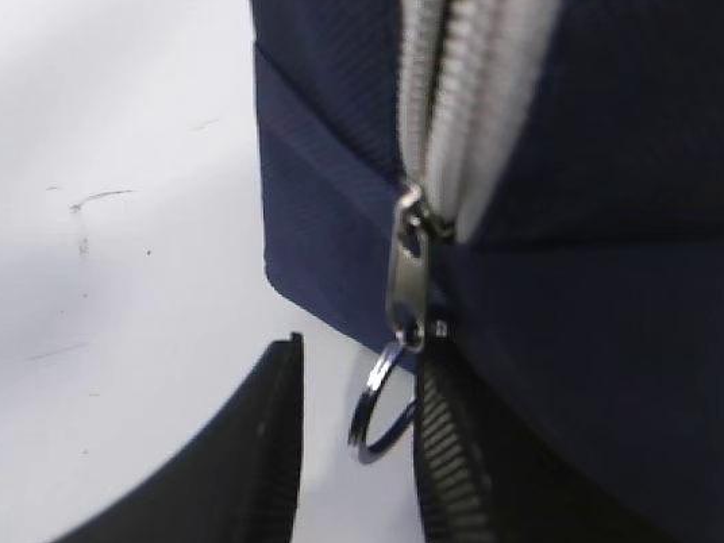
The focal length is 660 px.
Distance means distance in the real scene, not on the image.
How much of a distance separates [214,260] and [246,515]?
147mm

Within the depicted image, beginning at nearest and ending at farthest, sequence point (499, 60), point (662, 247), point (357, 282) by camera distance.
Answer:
point (499, 60)
point (662, 247)
point (357, 282)

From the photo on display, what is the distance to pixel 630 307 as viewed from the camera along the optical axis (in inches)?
3.49

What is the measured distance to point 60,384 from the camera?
182 millimetres

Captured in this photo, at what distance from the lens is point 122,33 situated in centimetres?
30.8

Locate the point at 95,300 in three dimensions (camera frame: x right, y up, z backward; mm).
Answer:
(-80, -9, -201)

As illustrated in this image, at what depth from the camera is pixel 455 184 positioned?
0.251 ft

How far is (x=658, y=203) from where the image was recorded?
7.4 centimetres

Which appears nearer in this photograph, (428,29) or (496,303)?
(428,29)

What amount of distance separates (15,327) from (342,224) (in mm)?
125

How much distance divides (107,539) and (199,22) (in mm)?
290

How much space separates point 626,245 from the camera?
82 mm

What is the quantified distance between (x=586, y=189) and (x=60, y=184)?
0.703 ft

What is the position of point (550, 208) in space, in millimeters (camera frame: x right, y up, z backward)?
(21, 7, -75)

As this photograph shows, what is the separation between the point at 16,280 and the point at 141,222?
4.1 cm

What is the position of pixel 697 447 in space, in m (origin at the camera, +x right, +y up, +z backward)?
(0.052, -0.027, -0.106)

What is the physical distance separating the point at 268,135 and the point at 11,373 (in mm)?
114

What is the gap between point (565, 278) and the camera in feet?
0.285

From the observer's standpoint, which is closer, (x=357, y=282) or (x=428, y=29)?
(x=428, y=29)

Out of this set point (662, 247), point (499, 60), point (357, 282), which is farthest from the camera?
point (357, 282)

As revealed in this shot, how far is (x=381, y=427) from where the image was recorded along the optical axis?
174mm

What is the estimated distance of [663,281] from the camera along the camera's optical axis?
8.5cm

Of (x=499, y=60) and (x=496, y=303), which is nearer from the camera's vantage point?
(x=499, y=60)
